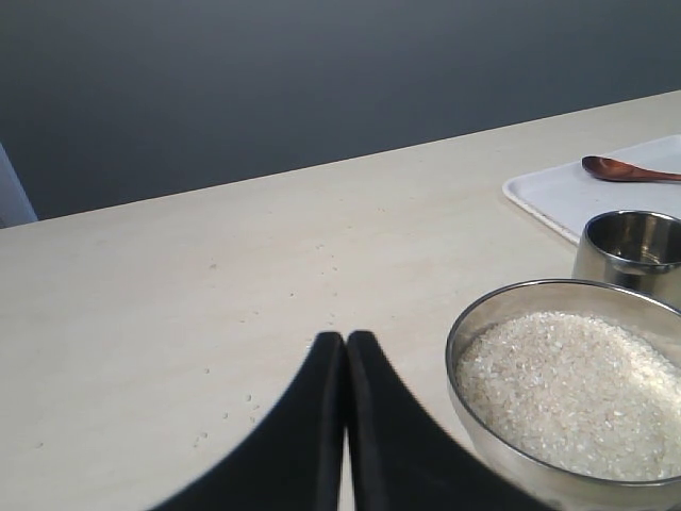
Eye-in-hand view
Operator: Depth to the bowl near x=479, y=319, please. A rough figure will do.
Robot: 0.31 meters
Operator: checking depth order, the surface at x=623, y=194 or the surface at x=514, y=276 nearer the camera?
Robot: The surface at x=514, y=276
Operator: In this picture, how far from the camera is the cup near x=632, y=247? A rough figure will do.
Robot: 0.40 meters
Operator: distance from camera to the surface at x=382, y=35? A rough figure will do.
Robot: 0.87 meters
